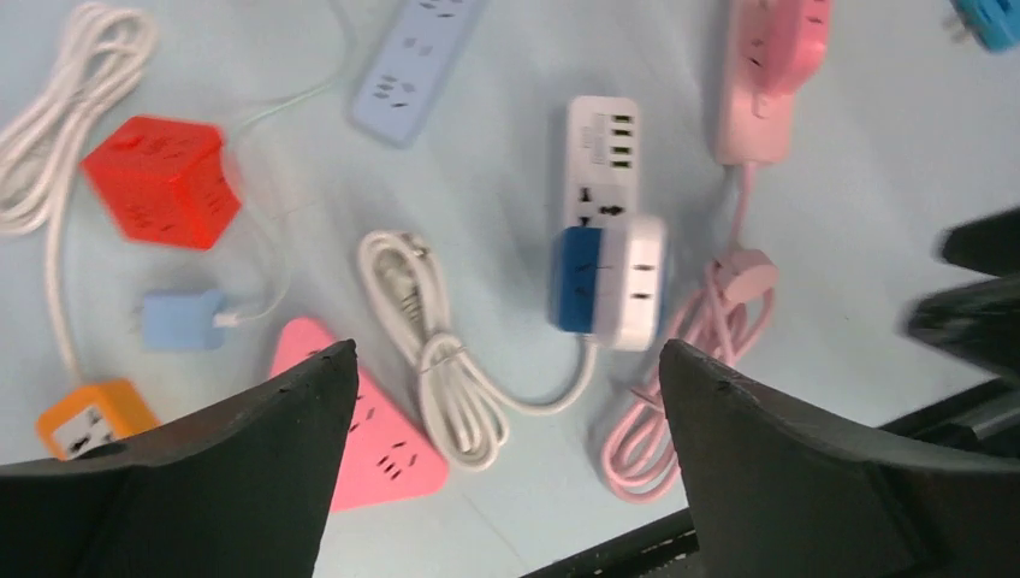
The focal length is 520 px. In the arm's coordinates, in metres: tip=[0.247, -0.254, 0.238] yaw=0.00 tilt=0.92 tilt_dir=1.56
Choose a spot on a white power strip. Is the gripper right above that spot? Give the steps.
White power strip: at (604, 123)
Where the gripper would land: (505, 333)
Offset right in the image ≈ 0.067 m
Offset up in the image ≈ 0.143 m
Image right, in the arm's axes = (cos(yaw), sin(yaw)) = (cos(0.00), sin(0.00)) = (1.000, 0.000)
Image up, in the arm's axes = (-sin(yaw), cos(yaw)) = (0.000, 1.000)
Move = offset right · image right + offset up · image up = 0.067 · (1.000, 0.000) + 0.143 · (0.000, 1.000) = (0.067, 0.143) m
Goal = tip + move = (0.247, -0.254) + (0.067, 0.143) = (0.314, -0.111) m
Length of the move = √(0.067² + 0.143²) = 0.158 m
Lined up (within 0.02 m)? 0.158 ≥ 0.02, so no
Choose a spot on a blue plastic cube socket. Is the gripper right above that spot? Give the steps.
Blue plastic cube socket: at (178, 330)
Where the gripper would land: (505, 333)
Offset right in the image ≈ -0.222 m
Offset up in the image ≈ 0.002 m
Image right, in the arm's axes = (cos(yaw), sin(yaw)) = (cos(0.00), sin(0.00)) = (1.000, 0.000)
Image up, in the arm's axes = (-sin(yaw), cos(yaw)) = (0.000, 1.000)
Move = offset right · image right + offset up · image up = -0.222 · (1.000, 0.000) + 0.002 · (0.000, 1.000) = (-0.222, 0.002) m
Goal = tip + move = (0.247, -0.254) + (-0.222, 0.002) = (0.025, -0.252) m
Length of the move = √((-0.222)² + 0.002²) = 0.222 m
Lined up (within 0.02 m)? 0.222 ≥ 0.02, so no
